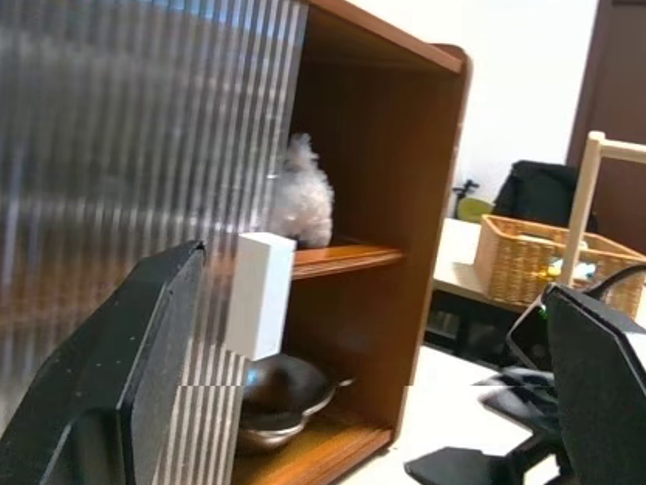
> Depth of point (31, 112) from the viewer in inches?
8.3 in
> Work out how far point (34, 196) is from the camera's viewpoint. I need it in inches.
8.6 in
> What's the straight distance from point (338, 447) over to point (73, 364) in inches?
16.8 in
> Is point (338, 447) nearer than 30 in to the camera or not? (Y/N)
Y
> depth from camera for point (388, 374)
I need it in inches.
20.4 in
